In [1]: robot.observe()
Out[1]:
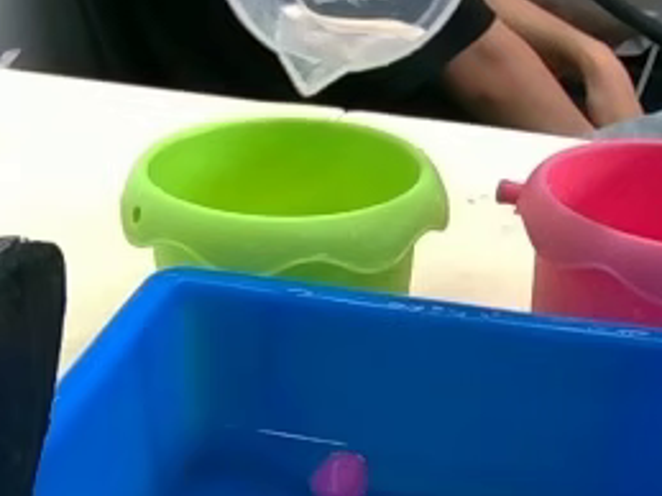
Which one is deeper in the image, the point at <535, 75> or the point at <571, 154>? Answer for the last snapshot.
point at <535, 75>
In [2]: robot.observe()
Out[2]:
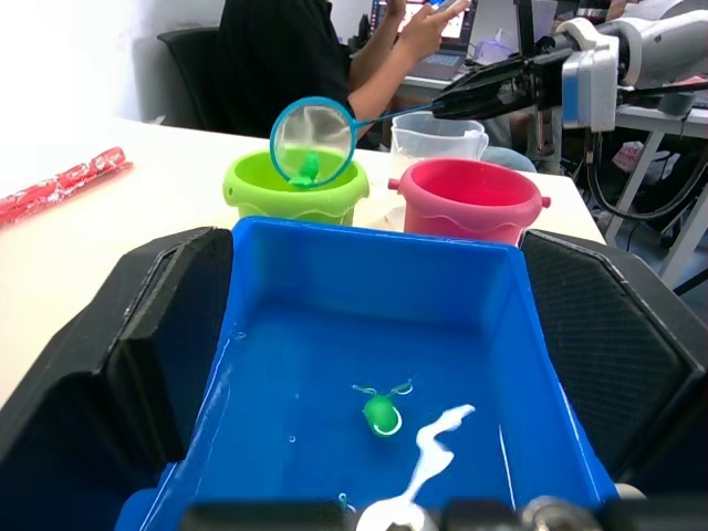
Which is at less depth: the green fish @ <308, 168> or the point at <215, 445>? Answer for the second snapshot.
point at <215, 445>
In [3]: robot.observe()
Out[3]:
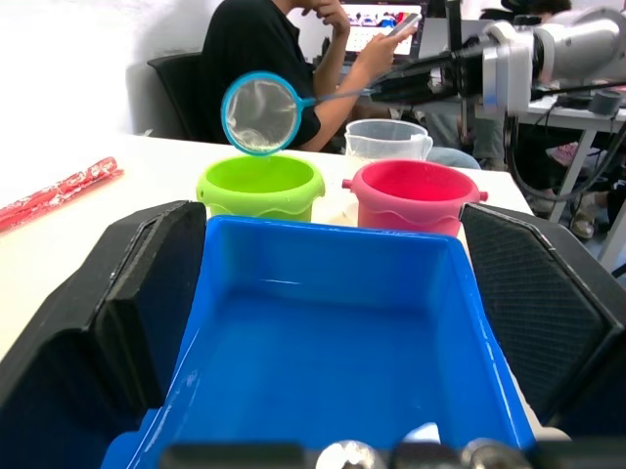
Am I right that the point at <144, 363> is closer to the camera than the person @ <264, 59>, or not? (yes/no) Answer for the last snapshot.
Yes
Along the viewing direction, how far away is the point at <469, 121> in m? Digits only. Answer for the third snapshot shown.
0.354
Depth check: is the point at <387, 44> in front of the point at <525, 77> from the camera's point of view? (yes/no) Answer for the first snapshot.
Yes
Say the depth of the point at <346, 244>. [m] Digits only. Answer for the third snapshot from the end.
0.332
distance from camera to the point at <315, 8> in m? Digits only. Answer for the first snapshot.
0.383
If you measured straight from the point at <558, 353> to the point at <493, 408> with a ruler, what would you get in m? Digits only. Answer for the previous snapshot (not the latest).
0.194
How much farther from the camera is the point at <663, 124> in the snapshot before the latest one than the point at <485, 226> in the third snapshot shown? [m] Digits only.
0.943
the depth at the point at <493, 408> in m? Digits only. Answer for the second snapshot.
0.258
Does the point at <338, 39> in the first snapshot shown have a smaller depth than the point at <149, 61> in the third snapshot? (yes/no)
Yes
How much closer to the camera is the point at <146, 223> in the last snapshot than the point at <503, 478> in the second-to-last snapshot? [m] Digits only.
0.151
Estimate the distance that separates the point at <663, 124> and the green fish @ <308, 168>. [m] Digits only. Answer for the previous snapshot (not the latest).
1.063
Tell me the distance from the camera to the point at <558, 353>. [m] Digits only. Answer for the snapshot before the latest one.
0.083
